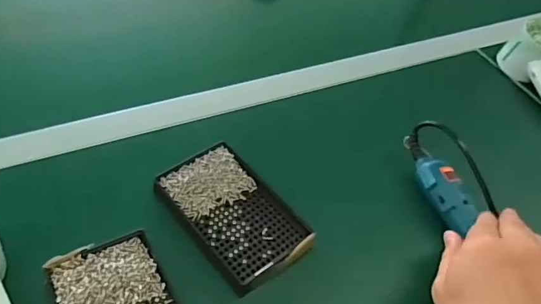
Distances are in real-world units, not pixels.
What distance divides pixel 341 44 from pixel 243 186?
1239 mm

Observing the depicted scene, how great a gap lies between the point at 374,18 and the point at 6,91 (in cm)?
114.6

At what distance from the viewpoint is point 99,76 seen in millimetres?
1581

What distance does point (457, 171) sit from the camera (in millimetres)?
492

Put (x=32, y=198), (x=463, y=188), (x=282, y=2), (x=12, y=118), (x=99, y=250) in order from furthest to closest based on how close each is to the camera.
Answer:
(x=282, y=2) → (x=12, y=118) → (x=463, y=188) → (x=32, y=198) → (x=99, y=250)

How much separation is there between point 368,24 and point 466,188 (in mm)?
1149

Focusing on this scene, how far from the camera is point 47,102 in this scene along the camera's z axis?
1413 millimetres

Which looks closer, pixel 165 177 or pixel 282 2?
pixel 165 177

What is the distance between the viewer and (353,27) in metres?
1.56

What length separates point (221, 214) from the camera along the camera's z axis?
0.43 metres

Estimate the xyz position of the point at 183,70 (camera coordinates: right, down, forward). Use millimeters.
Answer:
(-342, -319, 1768)

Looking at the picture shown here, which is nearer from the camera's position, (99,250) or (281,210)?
(99,250)

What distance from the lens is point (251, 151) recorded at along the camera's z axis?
58.9 centimetres

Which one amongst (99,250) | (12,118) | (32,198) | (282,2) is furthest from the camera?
(282,2)

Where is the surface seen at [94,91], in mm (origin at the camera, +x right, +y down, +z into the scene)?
(-625, -215, 1569)

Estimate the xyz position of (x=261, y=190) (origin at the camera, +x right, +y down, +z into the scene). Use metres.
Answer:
(-0.010, 0.038, 0.458)

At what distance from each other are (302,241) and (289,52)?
132.7 cm

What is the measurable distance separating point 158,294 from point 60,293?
0.254ft

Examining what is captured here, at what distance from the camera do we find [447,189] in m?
0.48

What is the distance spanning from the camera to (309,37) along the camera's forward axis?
5.336 feet

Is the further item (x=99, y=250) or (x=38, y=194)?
(x=38, y=194)

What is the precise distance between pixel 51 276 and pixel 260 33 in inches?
56.01

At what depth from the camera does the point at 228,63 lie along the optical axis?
1762mm
